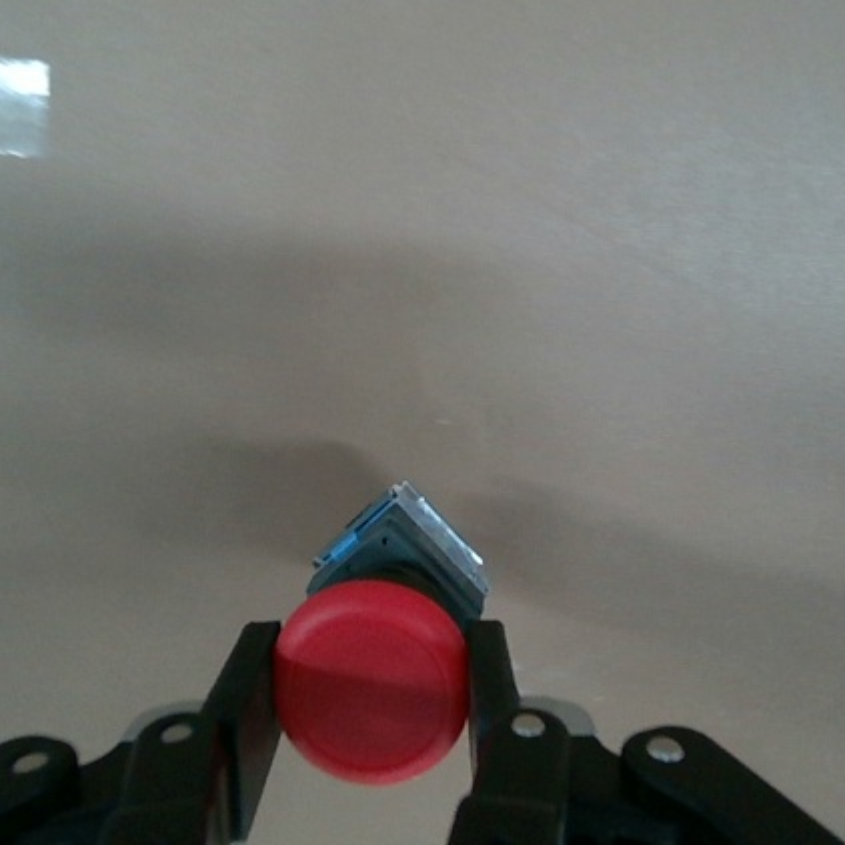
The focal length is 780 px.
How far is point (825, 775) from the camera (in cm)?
26.6
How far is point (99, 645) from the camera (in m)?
0.28
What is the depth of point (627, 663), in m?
0.26
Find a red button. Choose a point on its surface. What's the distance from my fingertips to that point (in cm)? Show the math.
Where the fingertips would meet: pixel (374, 666), depth ≈ 16.4 cm
Red button: pixel (369, 655), depth ≈ 14.1 cm
Ahead = object depth - fingertip depth = 14.1 - 16.4 = -2.3 cm
Right of the fingertips ≈ 0.1 cm
Down from the fingertips ≈ -1.1 cm
Total distance = √(ahead² + right² + down²) = √((-2.3)² + 0.1² + (-1.1)²) = 2.6 cm
